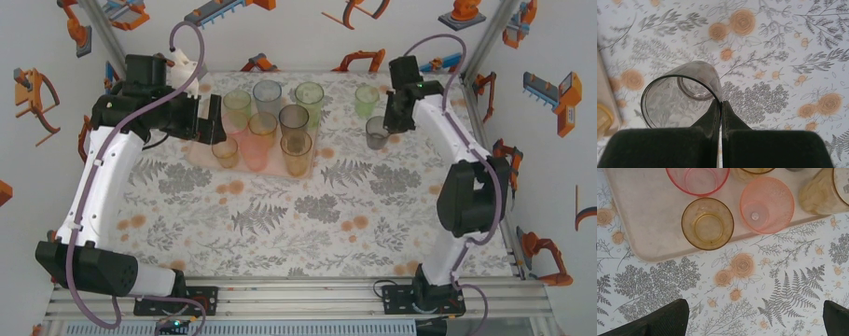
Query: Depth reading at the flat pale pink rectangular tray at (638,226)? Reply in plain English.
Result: 0.363 metres from the camera.
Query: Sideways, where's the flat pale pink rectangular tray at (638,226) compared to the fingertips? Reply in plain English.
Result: Looks like 0.196 metres to the left.
